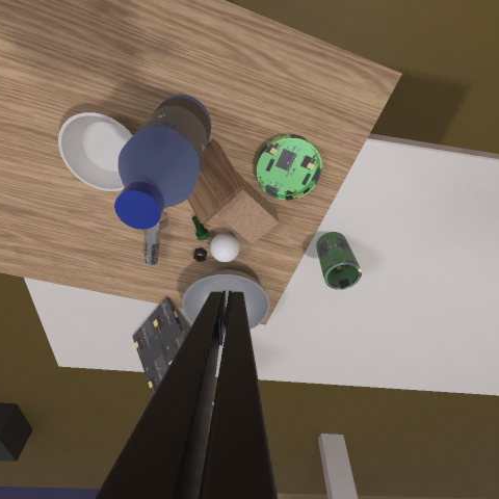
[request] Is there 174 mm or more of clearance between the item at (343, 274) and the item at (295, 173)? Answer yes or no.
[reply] no
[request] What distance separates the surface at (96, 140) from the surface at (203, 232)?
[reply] 172 mm
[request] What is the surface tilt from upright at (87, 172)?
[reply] 29 deg
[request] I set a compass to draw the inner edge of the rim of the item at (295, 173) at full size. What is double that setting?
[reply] 78 mm
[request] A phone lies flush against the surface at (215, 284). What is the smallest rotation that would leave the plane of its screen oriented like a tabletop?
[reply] 1 deg
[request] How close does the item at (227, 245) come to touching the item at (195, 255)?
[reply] 18 mm
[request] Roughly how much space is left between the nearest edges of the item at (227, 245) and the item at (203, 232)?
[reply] 6 mm
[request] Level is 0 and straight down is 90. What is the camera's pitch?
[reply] 52 deg
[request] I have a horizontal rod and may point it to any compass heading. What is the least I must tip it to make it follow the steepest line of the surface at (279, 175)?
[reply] 0 deg
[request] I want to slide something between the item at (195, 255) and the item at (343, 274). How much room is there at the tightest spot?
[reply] 167 mm
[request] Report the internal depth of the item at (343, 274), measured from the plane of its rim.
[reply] 71 mm
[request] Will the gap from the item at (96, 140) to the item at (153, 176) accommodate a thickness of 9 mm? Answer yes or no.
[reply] yes
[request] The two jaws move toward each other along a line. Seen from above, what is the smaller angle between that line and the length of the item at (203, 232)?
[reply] 77 deg
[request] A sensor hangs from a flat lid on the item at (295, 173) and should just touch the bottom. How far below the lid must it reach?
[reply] 12 mm
